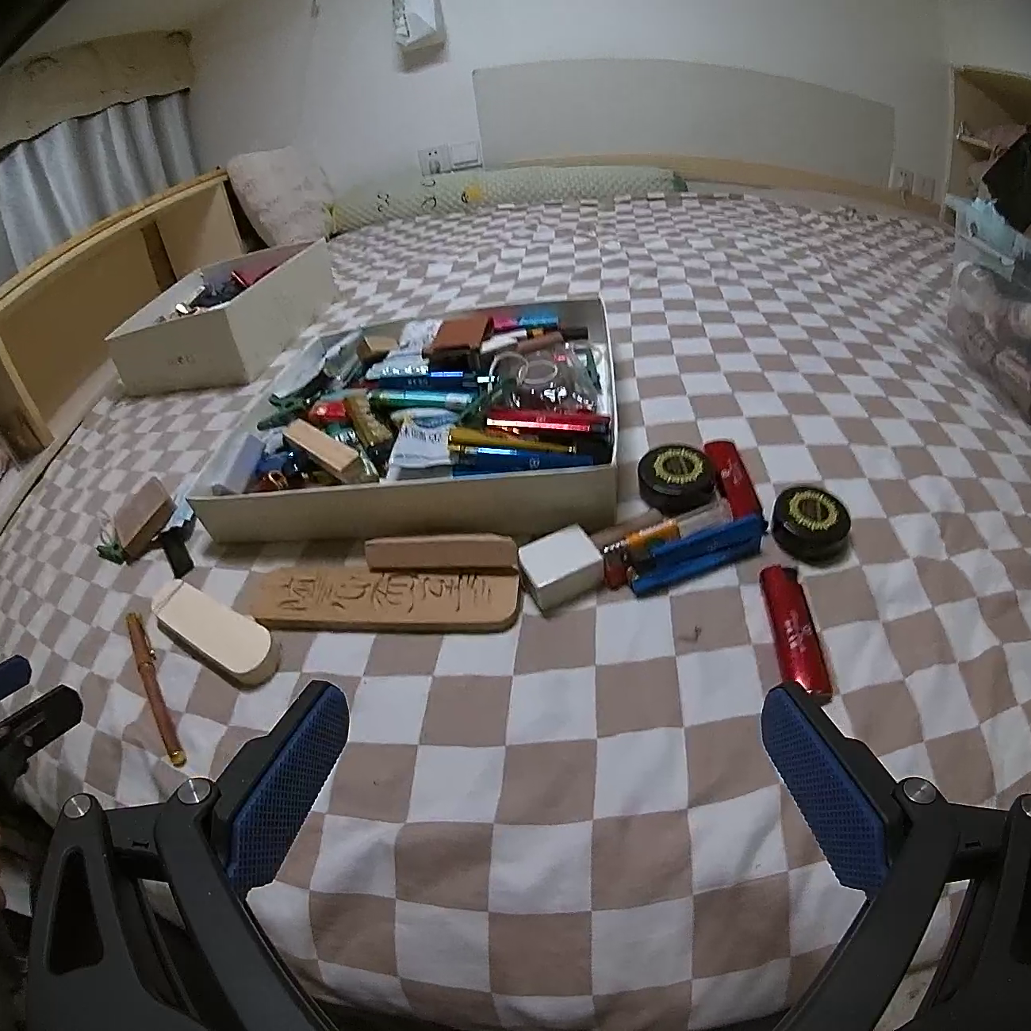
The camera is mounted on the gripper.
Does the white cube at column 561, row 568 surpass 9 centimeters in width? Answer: nope
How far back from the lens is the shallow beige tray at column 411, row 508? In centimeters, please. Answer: 27.7
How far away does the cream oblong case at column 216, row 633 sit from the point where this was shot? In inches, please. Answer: 9.4
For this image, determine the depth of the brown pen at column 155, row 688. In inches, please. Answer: 8.5
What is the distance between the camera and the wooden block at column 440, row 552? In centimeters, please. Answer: 26.6
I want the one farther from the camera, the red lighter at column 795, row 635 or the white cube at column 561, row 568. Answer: white cube
